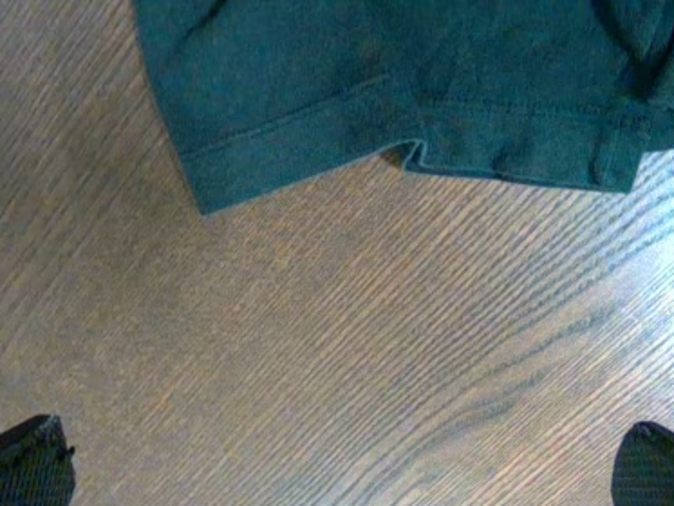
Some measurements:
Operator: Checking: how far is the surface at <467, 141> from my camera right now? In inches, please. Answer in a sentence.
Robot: In camera coordinates, the surface at <467, 141> has a depth of 8.0 in.
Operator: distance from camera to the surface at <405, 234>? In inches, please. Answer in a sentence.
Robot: From where the picture was taken, the surface at <405, 234> is about 8.6 in away.
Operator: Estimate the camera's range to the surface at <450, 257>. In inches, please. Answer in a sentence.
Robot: The scene depth at the surface at <450, 257> is 8.6 in.
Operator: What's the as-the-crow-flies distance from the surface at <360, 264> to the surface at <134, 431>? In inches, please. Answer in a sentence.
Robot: A string stretched from the surface at <360, 264> to the surface at <134, 431> would measure 4.9 in.
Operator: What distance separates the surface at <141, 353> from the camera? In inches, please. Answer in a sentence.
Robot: The estimated depth of the surface at <141, 353> from the camera is 9.6 in.
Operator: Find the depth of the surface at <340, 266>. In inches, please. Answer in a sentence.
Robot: From the viewpoint of this photo, the surface at <340, 266> is 8.9 in away.
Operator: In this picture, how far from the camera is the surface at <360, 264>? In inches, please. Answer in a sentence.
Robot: The surface at <360, 264> appears at a camera distance of 8.8 in.
